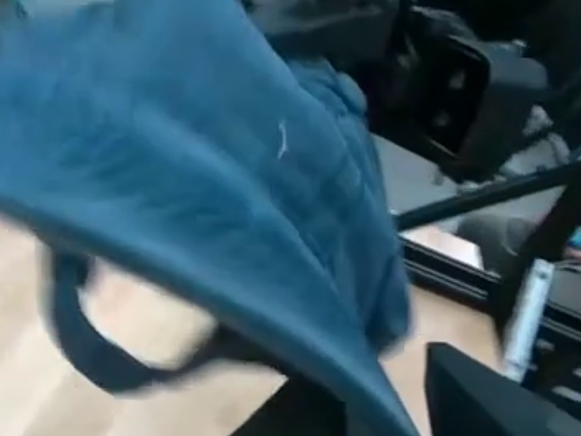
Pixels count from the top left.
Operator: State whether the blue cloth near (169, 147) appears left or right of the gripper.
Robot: Left.
